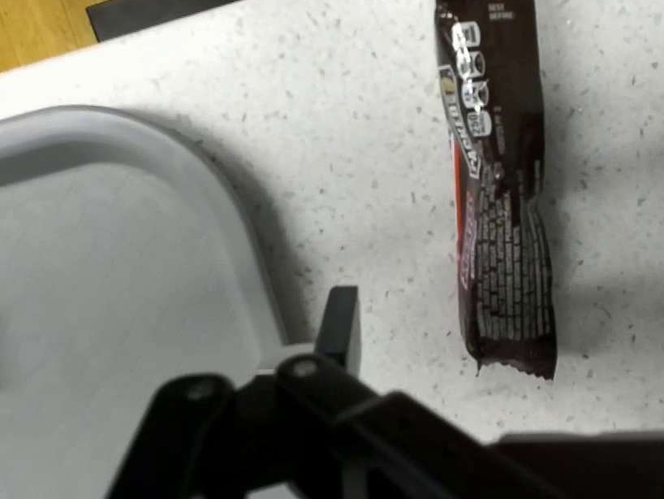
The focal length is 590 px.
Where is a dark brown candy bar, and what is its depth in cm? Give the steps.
Pixel: (504, 172)
Edge pixels: (454, 170), (545, 162)
Apparent size = √((545 − 454)² + (170 − 162)²) = 91 px
Real size ≈ 2.8 cm
Depth = focal length × real size / apparent size = 590 × 2.8 / 91 = 18.2 cm
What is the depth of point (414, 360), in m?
0.227
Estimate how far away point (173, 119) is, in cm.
20.9
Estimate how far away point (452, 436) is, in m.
0.086
